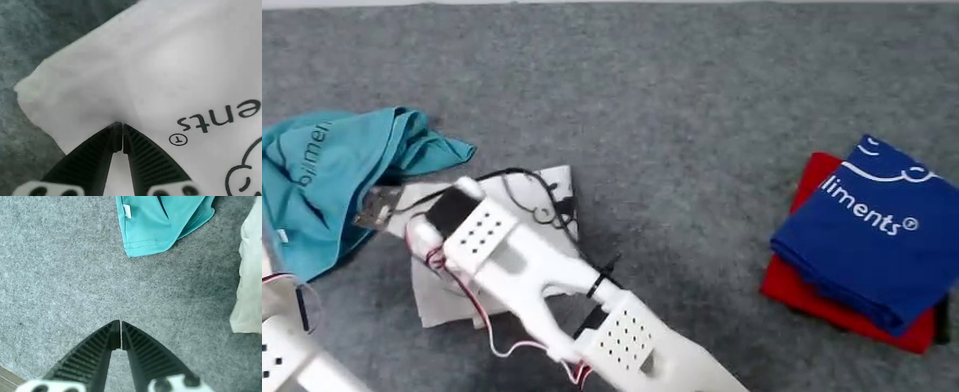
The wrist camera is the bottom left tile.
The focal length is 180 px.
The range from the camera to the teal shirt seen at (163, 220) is 21.5 centimeters.
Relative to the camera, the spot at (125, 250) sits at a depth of 22.9 centimeters.
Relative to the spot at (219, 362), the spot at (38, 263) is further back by 6.1 centimeters.
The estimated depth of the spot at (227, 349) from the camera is 20.8 centimeters.
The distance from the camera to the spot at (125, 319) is 23.9 centimeters.
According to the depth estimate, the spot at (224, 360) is 20.8 centimeters from the camera.
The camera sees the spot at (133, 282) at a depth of 23.6 centimeters.
